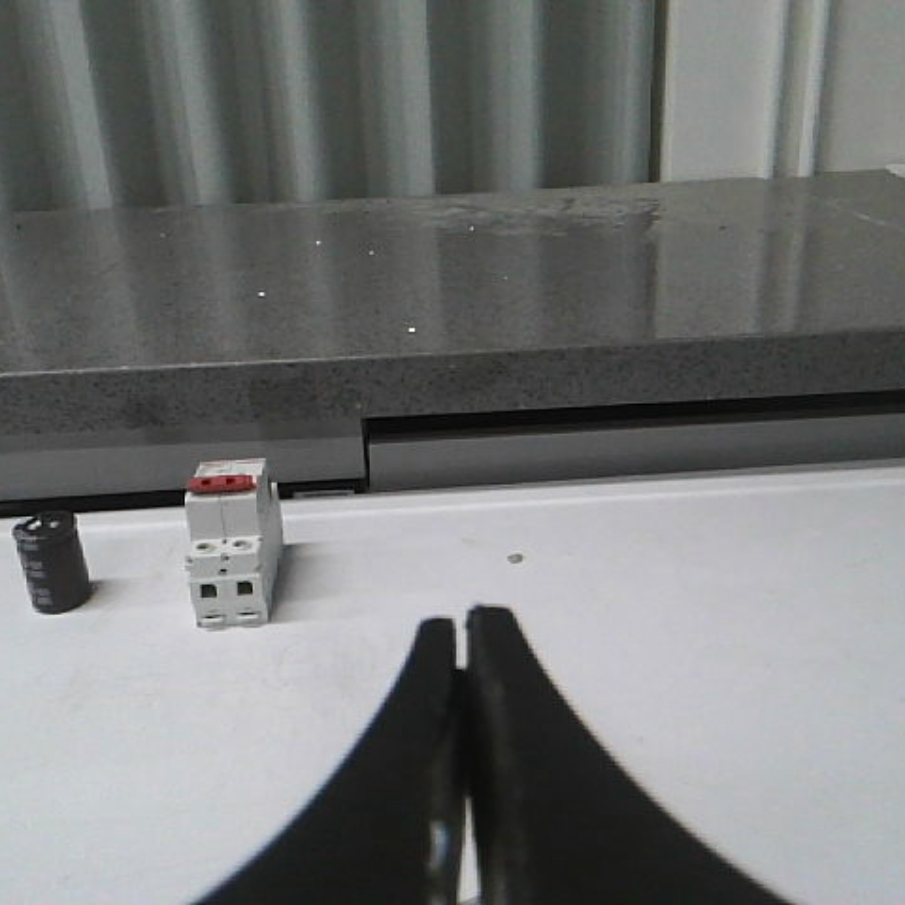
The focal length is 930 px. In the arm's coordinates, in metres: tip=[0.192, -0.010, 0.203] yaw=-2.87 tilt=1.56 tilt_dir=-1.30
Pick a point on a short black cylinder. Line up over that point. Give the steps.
Short black cylinder: at (49, 551)
Where the gripper would land: below the picture
Offset right in the picture: about -0.216 m
Offset up in the picture: about 0.321 m
Picture right, in the arm's axes = (cos(yaw), sin(yaw)) = (cos(-2.87), sin(-2.87)) = (-0.963, -0.268)
Picture up, in the arm's axes = (-sin(yaw), cos(yaw)) = (0.268, -0.963)
Move = offset right * picture right + offset up * picture up = -0.216 * (-0.963, -0.268) + 0.321 * (0.268, -0.963) = (0.294, -0.251) m
Goal = tip + move = (0.192, -0.010) + (0.294, -0.251) = (0.486, -0.261) m
Length of the move = sqrt(0.294^2 + (-0.251)^2) = 0.387 m
Lined up to begin with (within 0.02 m)? 0.387 >= 0.02, so no
